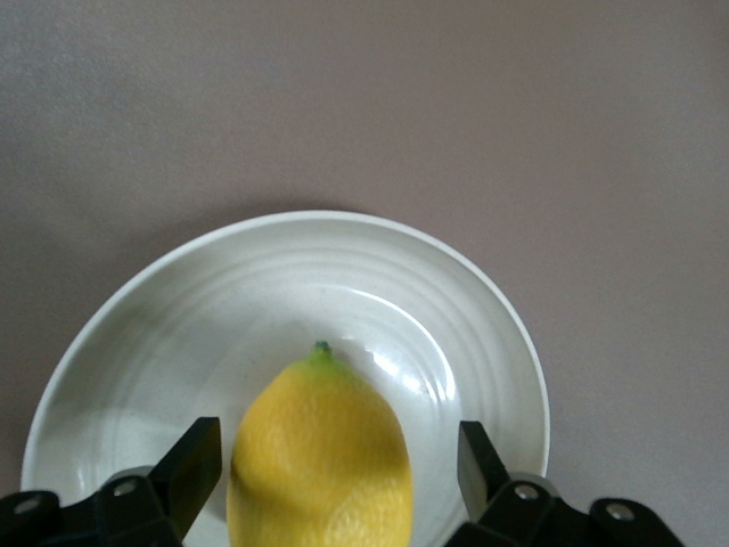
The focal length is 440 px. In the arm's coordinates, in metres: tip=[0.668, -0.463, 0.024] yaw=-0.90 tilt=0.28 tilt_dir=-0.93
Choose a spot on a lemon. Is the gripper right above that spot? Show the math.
Lemon: pixel (320, 463)
Where the gripper would land: (340, 445)
Offset right in the image: about -0.013 m
Offset up in the image: about 0.011 m, after correcting for the viewing angle (in raw pixels, the point is below the landing spot)
Image right, in the arm's axes = (cos(yaw), sin(yaw)) = (cos(-0.90), sin(-0.90)) = (0.622, -0.783)
Image up, in the arm's axes = (-sin(yaw), cos(yaw)) = (0.783, 0.622)
Move = offset right * image right + offset up * image up = -0.013 * (0.622, -0.783) + 0.011 * (0.783, 0.622) = (0.001, 0.017) m
Goal = tip + move = (0.668, -0.463) + (0.001, 0.017) = (0.669, -0.446) m
Length of the move = sqrt(0.001^2 + 0.017^2) = 0.017 m
Lined up (within 0.02 m)? 0.017 < 0.02, so yes
